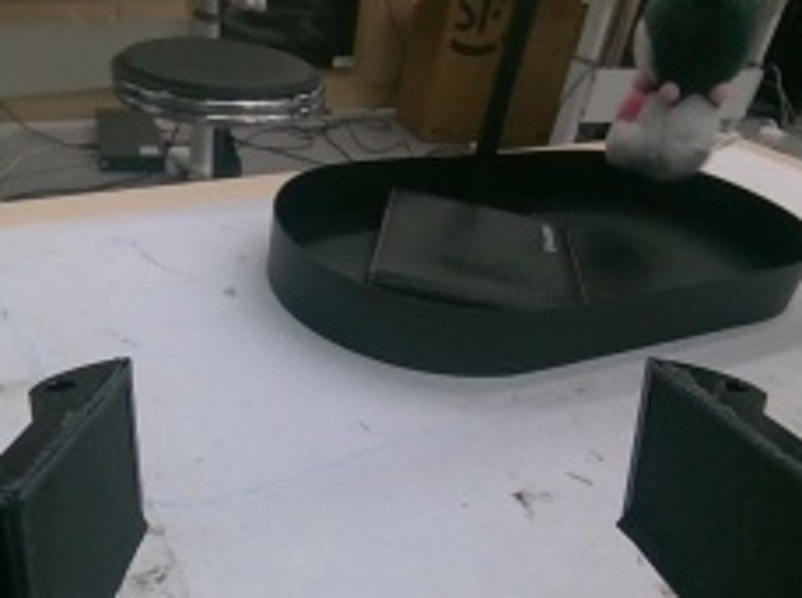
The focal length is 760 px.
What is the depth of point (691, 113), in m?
0.406
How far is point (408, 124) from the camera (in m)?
2.746
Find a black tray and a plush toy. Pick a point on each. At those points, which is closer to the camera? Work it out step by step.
Black tray: at (691, 253), depth: about 43.2 cm
Plush toy: at (691, 40), depth: about 38.4 cm
Compare the depths: 38.4 < 43.2
Answer: plush toy
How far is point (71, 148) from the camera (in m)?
2.145
